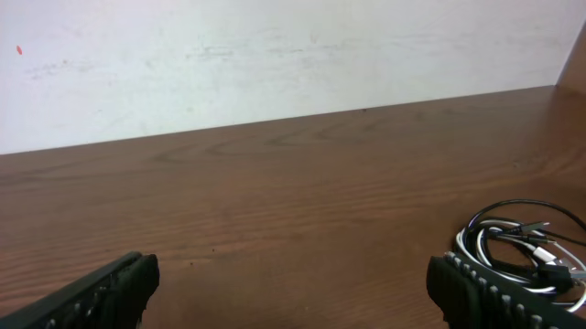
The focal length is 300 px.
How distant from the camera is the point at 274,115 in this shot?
2.067 ft

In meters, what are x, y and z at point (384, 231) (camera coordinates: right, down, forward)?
(0.105, 0.079, 0.352)

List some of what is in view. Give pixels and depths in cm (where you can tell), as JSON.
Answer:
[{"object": "white cord", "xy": [480, 246]}, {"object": "plain pale wall", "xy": [274, 55], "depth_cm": 56.9}]

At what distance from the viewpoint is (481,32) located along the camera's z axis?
0.70 metres

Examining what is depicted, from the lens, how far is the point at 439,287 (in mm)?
95

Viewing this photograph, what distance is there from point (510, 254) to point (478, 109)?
48.7cm

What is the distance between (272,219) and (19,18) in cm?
46.6

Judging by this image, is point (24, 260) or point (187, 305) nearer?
point (187, 305)

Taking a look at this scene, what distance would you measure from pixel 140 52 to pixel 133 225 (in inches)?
11.87

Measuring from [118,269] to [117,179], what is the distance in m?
0.43

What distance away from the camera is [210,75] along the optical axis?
21.62 inches

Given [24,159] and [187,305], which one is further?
[24,159]

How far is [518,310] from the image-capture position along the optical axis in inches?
2.50

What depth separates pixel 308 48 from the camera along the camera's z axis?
58.5cm

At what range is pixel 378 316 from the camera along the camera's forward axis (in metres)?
0.26

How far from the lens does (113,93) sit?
51.2 centimetres

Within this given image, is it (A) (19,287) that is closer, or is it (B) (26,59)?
(A) (19,287)

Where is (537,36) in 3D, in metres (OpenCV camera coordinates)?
(0.635, -0.339, 0.774)
